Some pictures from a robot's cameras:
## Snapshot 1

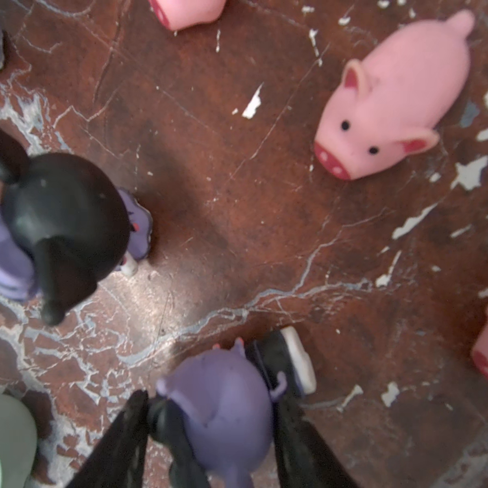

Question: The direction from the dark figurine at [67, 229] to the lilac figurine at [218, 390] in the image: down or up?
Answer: Down.

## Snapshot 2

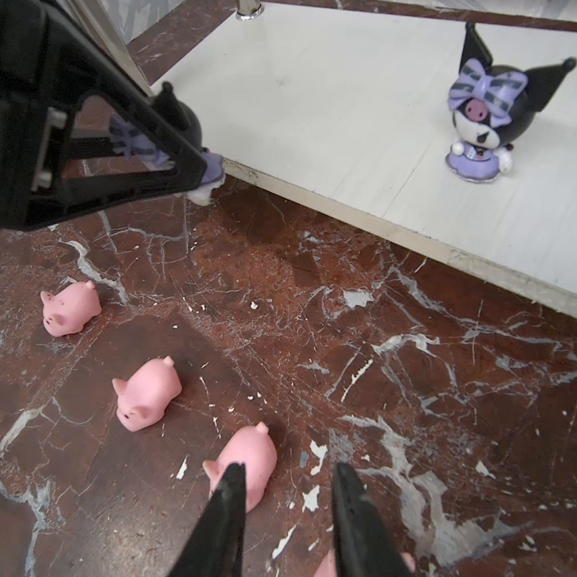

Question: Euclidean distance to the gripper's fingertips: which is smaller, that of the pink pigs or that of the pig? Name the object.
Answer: The pig.

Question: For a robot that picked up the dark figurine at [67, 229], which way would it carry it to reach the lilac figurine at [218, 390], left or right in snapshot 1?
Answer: Right.

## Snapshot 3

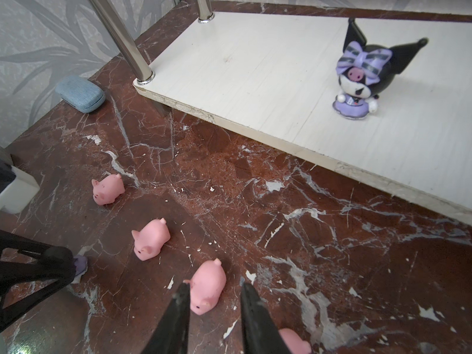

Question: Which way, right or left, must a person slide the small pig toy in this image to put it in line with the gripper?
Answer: Right.

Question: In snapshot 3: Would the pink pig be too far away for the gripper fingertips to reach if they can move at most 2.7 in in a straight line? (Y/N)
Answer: Y.

